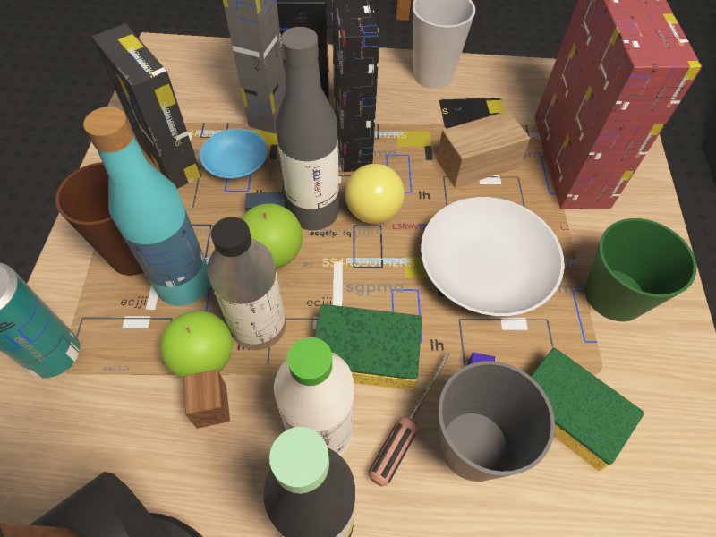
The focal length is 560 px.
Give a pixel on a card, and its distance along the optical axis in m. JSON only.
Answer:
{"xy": [469, 109], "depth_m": 0.753}

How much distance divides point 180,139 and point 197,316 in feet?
0.720

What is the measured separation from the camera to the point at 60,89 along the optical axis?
199.6 centimetres

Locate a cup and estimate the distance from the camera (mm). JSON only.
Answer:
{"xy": [439, 39], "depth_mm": 699}

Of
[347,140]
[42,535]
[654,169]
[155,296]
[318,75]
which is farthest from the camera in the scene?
[654,169]

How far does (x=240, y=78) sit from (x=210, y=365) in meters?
0.349

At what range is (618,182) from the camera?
626 millimetres

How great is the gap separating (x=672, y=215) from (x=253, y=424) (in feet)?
1.753

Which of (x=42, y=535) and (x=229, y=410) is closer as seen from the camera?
(x=42, y=535)

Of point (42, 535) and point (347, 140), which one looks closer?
point (42, 535)

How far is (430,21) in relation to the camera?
0.751m

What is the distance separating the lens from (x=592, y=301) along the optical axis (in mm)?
590

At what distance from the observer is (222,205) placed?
662 millimetres

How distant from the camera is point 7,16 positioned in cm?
221.4

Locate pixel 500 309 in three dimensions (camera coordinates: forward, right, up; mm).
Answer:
(577, 147, -42)

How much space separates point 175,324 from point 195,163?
0.756 ft

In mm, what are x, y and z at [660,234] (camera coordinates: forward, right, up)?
(565, 305, 34)

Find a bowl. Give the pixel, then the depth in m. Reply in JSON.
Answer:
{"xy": [234, 153], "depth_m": 0.701}

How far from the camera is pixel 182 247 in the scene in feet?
1.705

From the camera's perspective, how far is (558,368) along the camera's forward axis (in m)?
0.528
